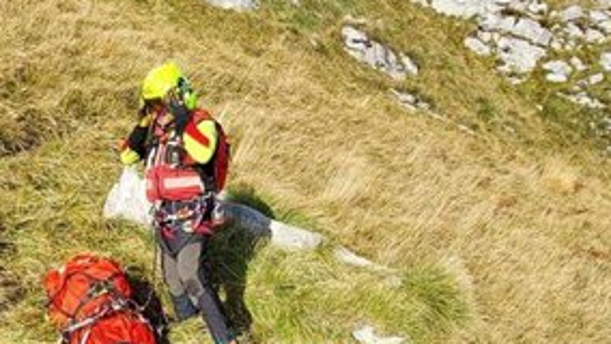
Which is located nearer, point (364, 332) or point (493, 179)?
point (364, 332)

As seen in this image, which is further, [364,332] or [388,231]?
[388,231]

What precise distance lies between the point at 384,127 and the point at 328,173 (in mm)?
4916

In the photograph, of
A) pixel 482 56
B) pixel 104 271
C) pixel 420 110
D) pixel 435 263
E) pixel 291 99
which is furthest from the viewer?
pixel 482 56

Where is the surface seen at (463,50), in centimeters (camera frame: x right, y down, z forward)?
(482, -371, 2229)

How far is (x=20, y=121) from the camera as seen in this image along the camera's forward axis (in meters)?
7.55

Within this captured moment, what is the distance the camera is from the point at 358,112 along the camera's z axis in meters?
15.0

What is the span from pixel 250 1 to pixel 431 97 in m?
5.84

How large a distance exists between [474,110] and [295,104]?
8019 millimetres

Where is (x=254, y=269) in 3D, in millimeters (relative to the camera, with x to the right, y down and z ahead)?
(-529, 1003, 6342)

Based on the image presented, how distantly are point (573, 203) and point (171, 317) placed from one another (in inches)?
444

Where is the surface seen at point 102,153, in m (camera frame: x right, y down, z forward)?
(-2.52, -0.23, 7.58)

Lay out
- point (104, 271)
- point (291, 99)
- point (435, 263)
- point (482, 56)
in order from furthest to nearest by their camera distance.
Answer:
point (482, 56) → point (291, 99) → point (435, 263) → point (104, 271)

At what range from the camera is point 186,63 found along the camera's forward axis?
41.7ft

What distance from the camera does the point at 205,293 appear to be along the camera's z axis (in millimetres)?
5142

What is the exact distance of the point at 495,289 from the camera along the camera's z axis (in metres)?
8.17

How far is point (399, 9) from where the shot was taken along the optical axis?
73.6ft

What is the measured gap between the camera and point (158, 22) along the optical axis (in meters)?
14.9

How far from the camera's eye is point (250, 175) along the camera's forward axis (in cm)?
875

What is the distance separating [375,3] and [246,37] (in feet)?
20.2

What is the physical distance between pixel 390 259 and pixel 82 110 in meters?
4.60

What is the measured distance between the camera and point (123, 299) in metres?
4.64

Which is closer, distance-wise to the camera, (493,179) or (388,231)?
(388,231)
